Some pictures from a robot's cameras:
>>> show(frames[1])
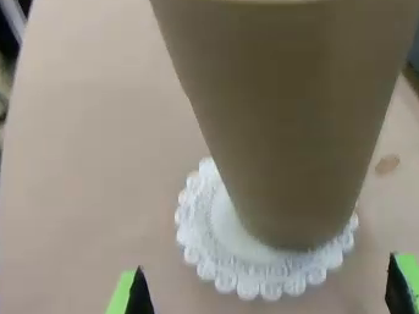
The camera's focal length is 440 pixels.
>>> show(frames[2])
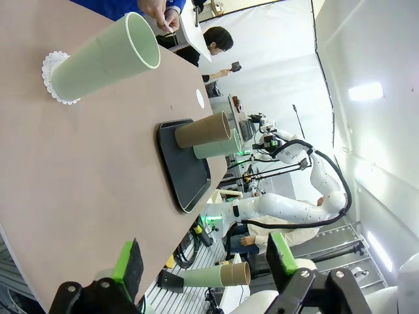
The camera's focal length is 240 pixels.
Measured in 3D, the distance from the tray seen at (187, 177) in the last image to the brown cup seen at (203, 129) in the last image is 0.16 m.
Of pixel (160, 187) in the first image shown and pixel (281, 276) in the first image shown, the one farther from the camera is pixel (160, 187) in the first image shown.
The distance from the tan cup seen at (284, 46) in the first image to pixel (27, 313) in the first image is 0.21 m.
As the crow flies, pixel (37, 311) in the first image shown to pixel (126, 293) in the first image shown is 0.13 m.
